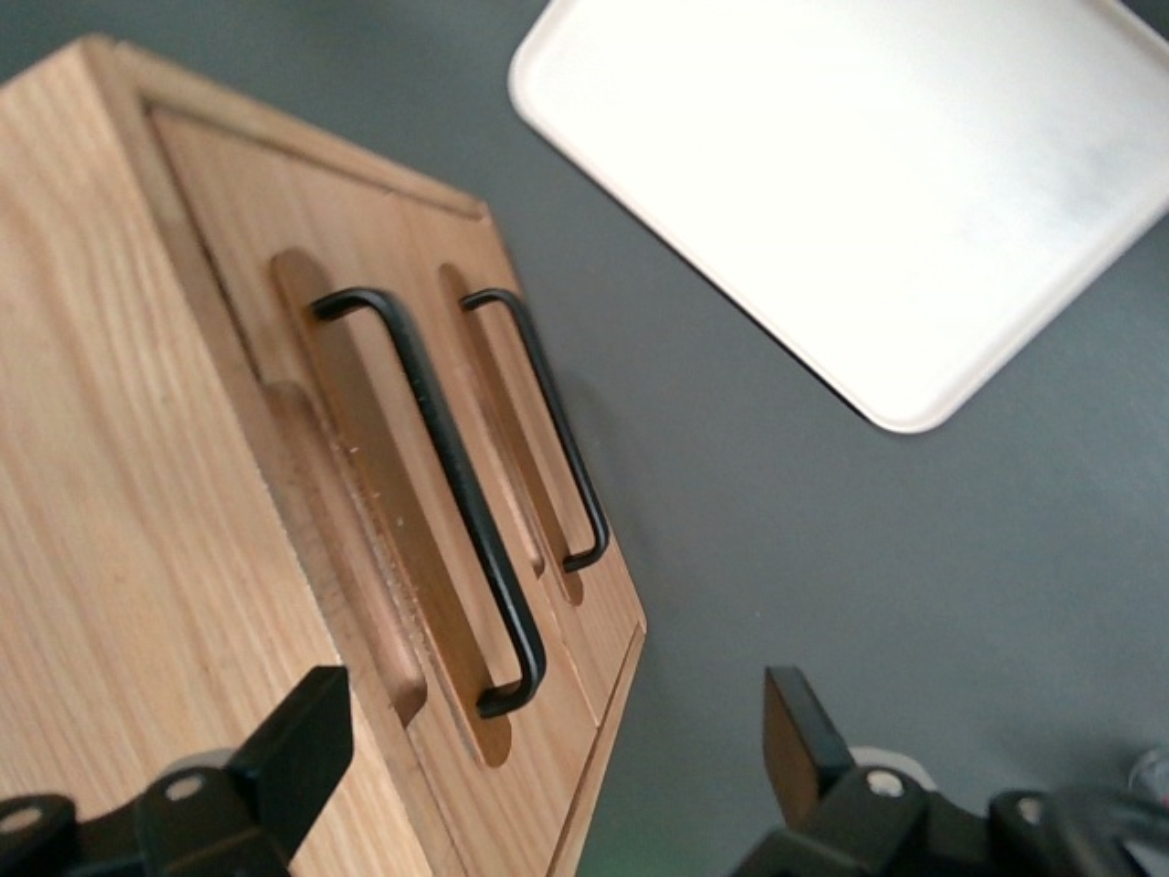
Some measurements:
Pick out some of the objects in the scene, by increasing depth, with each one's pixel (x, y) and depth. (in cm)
- wooden cabinet: [258, 424], 20.9 cm
- white tray: [901, 194], 45.7 cm

